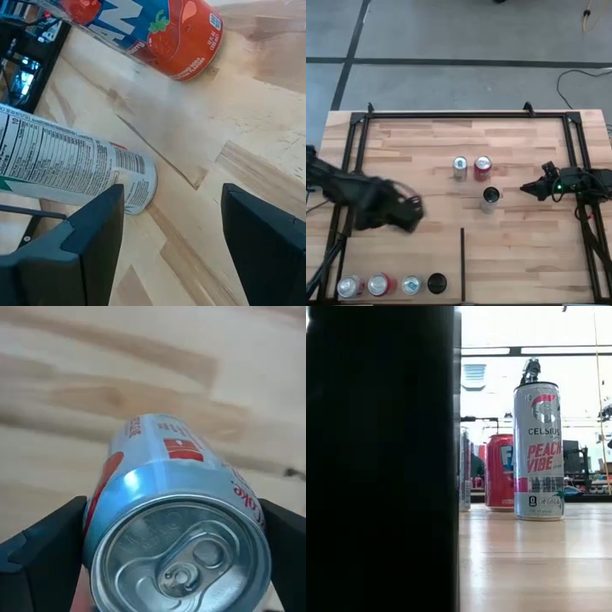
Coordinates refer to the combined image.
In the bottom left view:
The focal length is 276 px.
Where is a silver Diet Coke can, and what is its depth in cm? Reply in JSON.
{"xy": [173, 552], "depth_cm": 7.8}
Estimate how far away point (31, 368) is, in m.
0.282
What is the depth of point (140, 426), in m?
0.133
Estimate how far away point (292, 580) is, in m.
0.081
